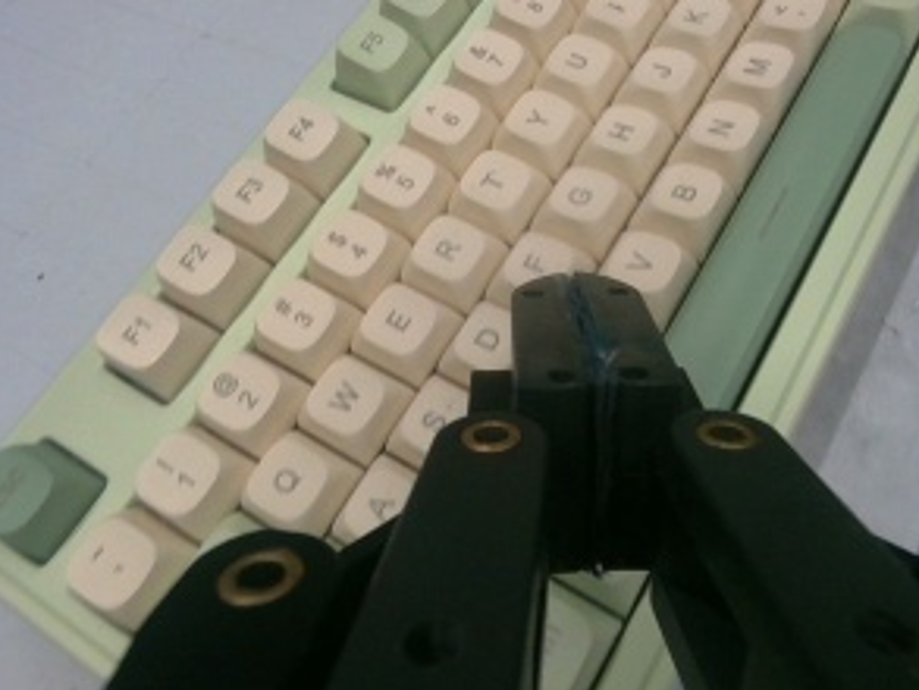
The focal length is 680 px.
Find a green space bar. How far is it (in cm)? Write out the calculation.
Location: (726, 321)
Edge pixels: (756, 171), (834, 212)
Apparent size = sqrt((834 - 756)**2 + (212 - 171)**2) = 88 px
Actual size ~ 1.8 cm
Depth = focal length * actual size / apparent size = 680 * 1.8 / 88 = 13.9 cm
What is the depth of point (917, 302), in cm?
15.4
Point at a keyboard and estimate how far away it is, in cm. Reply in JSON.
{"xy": [669, 145], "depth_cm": 15.1}
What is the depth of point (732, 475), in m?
0.072
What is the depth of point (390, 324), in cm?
13.8
